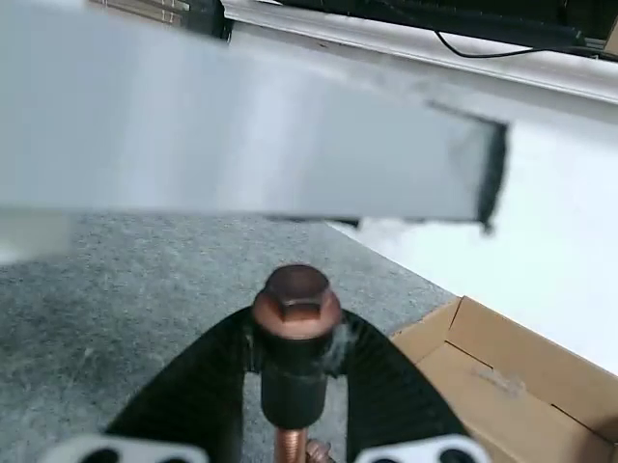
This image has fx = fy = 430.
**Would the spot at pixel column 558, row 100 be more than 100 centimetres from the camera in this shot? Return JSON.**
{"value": false}

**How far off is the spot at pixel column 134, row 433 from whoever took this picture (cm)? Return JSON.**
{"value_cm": 7.5}

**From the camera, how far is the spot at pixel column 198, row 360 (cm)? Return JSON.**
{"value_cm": 9.7}

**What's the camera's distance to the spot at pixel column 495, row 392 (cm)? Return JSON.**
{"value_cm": 35.2}

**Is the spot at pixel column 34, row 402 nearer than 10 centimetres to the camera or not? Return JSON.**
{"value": false}

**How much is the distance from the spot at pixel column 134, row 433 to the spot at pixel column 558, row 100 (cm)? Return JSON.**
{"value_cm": 46.0}

